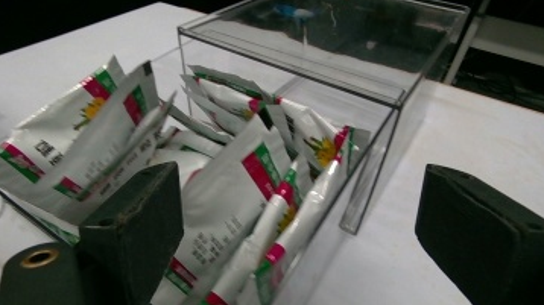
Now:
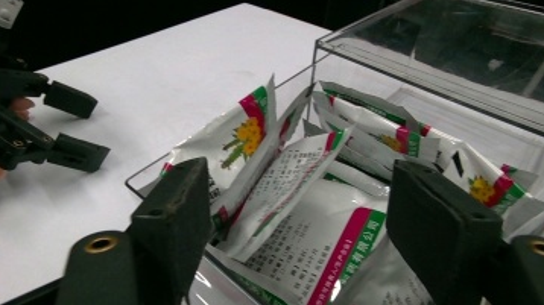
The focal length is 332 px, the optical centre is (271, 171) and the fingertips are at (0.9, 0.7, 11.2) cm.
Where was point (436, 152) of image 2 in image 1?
[286, 119]
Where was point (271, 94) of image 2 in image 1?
[115, 75]
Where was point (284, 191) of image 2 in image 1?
[127, 162]
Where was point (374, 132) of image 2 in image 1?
[237, 108]
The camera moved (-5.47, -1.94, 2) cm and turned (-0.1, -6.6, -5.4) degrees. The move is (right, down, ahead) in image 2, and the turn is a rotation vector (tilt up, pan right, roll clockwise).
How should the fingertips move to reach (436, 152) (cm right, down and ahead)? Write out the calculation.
In image 1: (286, 119)
Lens distortion: small
With the camera's turn undone = (286, 119) rotated by (0.1, 6.6, 5.4) degrees = (330, 121)
Disparity in x = 330 − 436 = -106 px
Pixels from centre = 330 − 271 = 59 px
Depth = (focal length × move right − pixels from centre × move ahead) ÷ disparity = (332 × (-5.47) − 59 × 2) ÷ (-106) = (-1816.04 − 118) ÷ (-106) = -1934.04 ÷ (-106) = 18.2 cm
Right of the camera = (x − centre x) × depth ÷ focal length = (436 − 271) × 18.2 ÷ 332 = 9.0 cm
Down from the camera = (y − centre y) × depth ÷ focal length = (152 − 171) × 18.2 ÷ 332 = -1.0 cm
From the fingertips = (right, down, depth) − fingertips = (9.0, -1.0, 18.2) − (0.9, 0.7, 11.2) = (8.1, -1.7, 7.0) cm
Would the fingertips close on that exact spot? no
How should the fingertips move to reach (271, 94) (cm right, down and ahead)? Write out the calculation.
In image 1: (115, 75)
Lens distortion: small
With the camera's turn undone = (115, 75) rotated by (0.1, 6.6, 5.4) degrees = (168, 67)
Disparity in x = 168 − 271 = -103 px
Pixels from centre = 168 − 271 = -103 px
Depth = (focal length × move right − pixels from centre × move ahead) ÷ disparity = (332 × (-5.47) − (-103) × 2) ÷ (-103) = (-1816.04 − (-206)) ÷ (-103) = -1610.04 ÷ (-103) = 15.6 cm
Right of the camera = (x − centre x) × depth ÷ focal length = (271 − 271) × 15.6 ÷ 332 = 0.0 cm
Down from the camera = (y − centre y) × depth ÷ focal length = (94 − 171) × 15.6 ÷ 332 = -3.6 cm
From the fingertips = (right, down, depth) − fingertips = (0.0, -3.6, 15.6) − (0.9, 0.7, 11.2) = (-0.9, -4.3, 4.4) cm
Would the fingertips close on that exact spot? no
